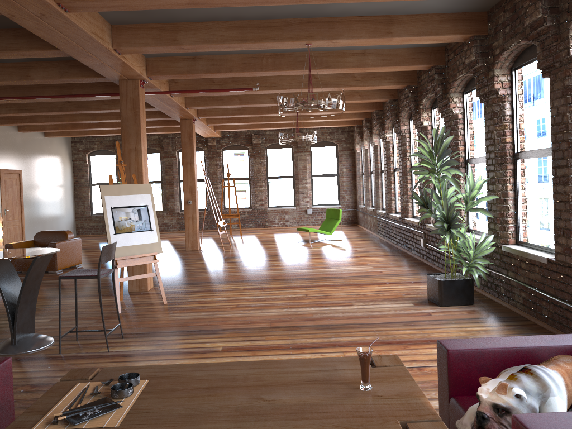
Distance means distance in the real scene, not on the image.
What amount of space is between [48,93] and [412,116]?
21.2 feet

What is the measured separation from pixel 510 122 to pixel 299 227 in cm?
1120

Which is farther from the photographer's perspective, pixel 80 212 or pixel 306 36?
pixel 80 212

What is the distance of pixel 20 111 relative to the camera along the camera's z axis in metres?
10.0

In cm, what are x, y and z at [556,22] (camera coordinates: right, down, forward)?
(234, -146, 428)

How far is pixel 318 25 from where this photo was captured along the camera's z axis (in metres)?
5.71

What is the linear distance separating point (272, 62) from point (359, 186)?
30.7 feet

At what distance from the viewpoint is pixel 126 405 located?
2.16 metres

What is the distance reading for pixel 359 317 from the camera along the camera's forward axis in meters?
5.42

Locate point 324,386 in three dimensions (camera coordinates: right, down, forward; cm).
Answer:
(18, 90, 229)

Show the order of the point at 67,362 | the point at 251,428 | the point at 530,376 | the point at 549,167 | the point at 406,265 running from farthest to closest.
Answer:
1. the point at 406,265
2. the point at 549,167
3. the point at 67,362
4. the point at 530,376
5. the point at 251,428

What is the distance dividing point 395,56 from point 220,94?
3.22m

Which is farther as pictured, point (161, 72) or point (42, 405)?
point (161, 72)

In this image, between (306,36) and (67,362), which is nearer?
(67,362)

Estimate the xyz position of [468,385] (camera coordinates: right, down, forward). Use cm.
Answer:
(95, 101, 257)

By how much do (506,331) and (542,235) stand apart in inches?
43.6

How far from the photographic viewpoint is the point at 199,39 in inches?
224

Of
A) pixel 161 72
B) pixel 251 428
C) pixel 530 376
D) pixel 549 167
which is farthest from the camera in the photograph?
pixel 161 72

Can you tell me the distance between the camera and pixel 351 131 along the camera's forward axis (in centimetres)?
1640

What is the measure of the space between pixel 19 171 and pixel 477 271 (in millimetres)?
11789

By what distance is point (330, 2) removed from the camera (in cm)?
450

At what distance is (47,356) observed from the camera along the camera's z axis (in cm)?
452

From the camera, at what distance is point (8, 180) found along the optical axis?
40.8ft
